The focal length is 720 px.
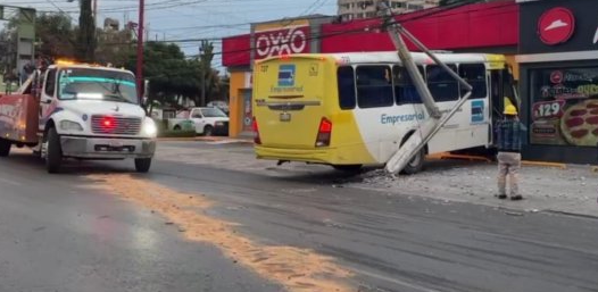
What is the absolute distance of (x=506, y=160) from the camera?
518 inches

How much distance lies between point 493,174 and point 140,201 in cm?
928

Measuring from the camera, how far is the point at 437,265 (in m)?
7.37

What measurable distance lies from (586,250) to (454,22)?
15296 mm

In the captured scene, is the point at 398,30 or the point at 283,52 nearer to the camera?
the point at 398,30

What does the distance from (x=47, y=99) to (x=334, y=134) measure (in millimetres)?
6750

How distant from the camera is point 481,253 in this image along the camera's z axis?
812 centimetres

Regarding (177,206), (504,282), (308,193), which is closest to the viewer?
(504,282)

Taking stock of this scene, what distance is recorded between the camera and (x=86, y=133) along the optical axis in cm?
1517

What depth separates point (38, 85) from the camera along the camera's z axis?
1720 cm

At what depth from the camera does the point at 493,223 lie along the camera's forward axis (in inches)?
420

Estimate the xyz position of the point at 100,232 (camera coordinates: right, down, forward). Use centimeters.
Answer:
(-239, 104, 864)

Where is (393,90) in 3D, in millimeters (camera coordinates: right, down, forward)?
(2174, -1278, 16372)

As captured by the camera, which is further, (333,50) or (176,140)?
(176,140)

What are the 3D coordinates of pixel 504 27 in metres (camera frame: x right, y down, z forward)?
(6.23, -3.59, 21.66)

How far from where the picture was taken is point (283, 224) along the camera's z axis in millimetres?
9647

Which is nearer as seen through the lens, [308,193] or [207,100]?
[308,193]

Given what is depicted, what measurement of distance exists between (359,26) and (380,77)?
1055cm

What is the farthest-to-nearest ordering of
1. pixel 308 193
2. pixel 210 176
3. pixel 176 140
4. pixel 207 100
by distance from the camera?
pixel 207 100
pixel 176 140
pixel 210 176
pixel 308 193

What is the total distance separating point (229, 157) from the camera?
22.7 metres

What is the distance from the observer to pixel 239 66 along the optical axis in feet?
105

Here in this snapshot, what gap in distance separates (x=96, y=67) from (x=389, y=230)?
391 inches

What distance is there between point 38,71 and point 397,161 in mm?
9034
